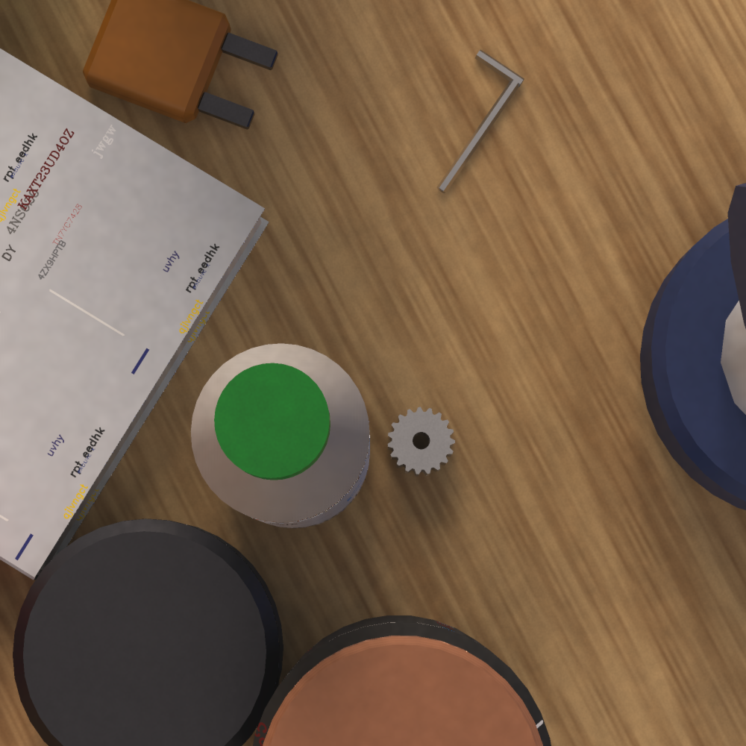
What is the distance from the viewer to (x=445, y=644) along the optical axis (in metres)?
0.552

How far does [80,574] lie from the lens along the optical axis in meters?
0.624

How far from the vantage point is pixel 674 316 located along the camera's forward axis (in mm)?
632

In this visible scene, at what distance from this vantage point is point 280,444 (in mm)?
511

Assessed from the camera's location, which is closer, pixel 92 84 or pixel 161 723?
pixel 161 723

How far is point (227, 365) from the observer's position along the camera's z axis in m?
0.556

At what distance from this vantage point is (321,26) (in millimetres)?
677

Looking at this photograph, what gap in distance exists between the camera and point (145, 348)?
64.0 cm

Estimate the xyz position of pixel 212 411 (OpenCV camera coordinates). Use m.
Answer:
(-0.044, 0.011, 0.541)

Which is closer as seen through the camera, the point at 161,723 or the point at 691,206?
the point at 161,723

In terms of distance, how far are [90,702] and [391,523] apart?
11.6cm

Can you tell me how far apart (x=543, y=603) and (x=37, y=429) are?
0.177 m

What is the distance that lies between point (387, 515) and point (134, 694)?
0.104 meters

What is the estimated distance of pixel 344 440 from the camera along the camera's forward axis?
541 mm

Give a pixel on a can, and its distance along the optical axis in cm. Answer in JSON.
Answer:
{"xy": [148, 640], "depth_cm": 62.2}

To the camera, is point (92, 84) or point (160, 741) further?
point (92, 84)

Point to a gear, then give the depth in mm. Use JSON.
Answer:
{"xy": [426, 429], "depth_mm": 648}

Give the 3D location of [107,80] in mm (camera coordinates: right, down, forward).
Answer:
(-89, -98, 661)

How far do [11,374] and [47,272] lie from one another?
0.035 m
